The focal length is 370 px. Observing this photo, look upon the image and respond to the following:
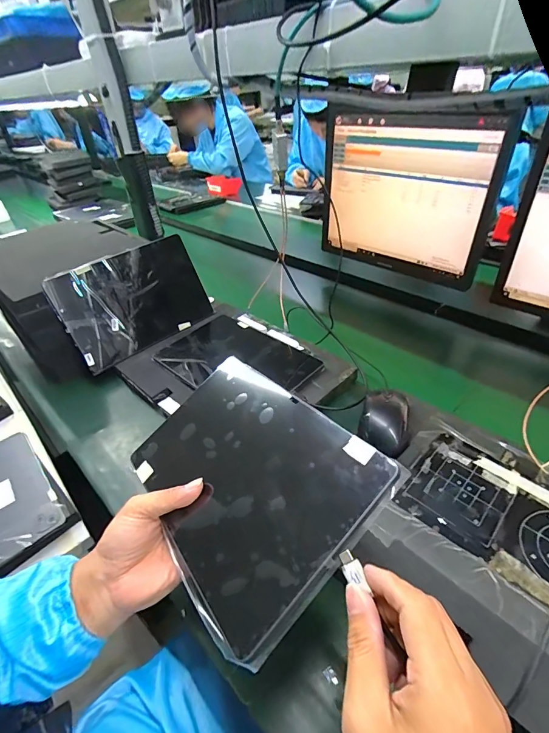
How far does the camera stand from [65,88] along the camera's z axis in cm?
77.2

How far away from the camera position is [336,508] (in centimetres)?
27.1

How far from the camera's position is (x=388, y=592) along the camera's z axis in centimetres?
22.0

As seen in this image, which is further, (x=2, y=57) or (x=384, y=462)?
(x=2, y=57)

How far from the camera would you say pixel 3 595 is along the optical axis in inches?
12.22

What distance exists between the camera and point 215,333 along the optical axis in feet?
2.21

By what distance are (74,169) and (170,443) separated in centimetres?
143.8

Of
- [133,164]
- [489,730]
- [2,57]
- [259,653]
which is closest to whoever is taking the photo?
[489,730]

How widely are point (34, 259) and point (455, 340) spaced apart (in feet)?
3.00

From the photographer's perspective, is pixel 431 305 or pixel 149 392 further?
pixel 431 305

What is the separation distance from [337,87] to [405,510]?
49.0cm

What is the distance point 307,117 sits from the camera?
1.43 metres

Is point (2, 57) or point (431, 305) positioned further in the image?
point (2, 57)

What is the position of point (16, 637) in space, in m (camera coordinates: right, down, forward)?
(-0.206, 0.216, 0.293)

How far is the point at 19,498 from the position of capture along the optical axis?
57.1 centimetres

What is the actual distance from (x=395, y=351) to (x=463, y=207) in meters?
0.28

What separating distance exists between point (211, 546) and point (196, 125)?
7.567 feet

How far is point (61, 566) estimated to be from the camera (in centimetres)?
33.3

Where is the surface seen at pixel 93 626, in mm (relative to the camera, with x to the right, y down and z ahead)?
(-153, 219, 309)

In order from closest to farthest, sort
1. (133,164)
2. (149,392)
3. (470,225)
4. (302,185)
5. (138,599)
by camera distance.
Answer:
(138,599) < (149,392) < (470,225) < (133,164) < (302,185)

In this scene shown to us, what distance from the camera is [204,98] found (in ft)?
5.92

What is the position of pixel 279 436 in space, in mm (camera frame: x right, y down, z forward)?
(5, 65, 340)

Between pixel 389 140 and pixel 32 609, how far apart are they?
87.2cm
